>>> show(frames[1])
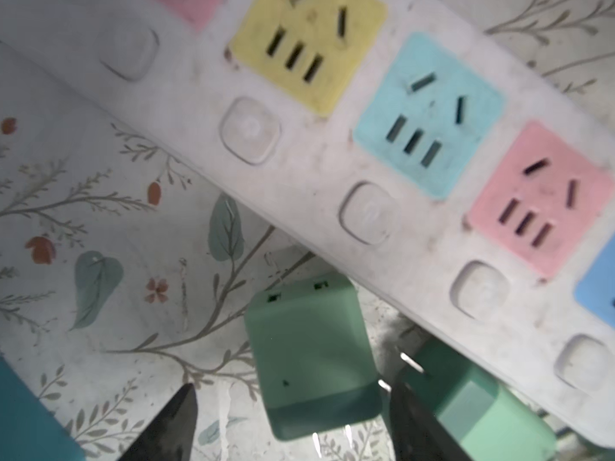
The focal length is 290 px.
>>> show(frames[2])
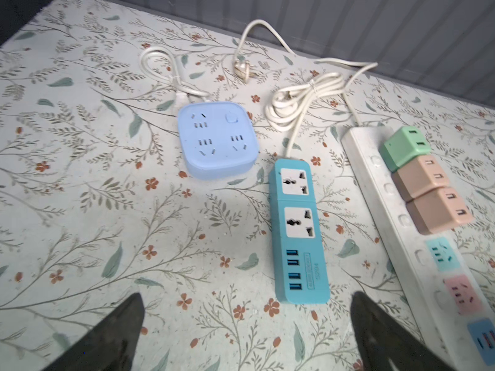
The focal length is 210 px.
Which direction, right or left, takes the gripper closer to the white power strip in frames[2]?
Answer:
right
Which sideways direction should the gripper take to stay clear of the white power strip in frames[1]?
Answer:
left
